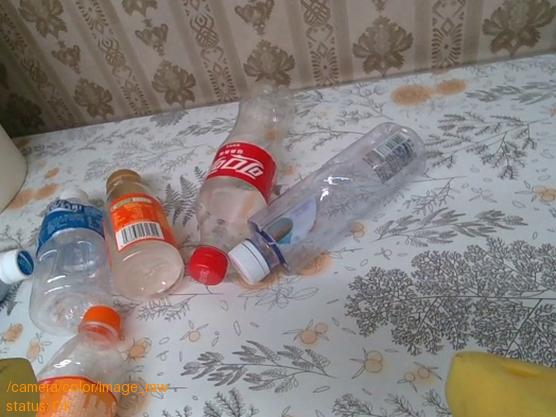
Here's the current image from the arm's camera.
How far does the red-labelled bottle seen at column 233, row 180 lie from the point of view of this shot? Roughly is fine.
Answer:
35 cm.
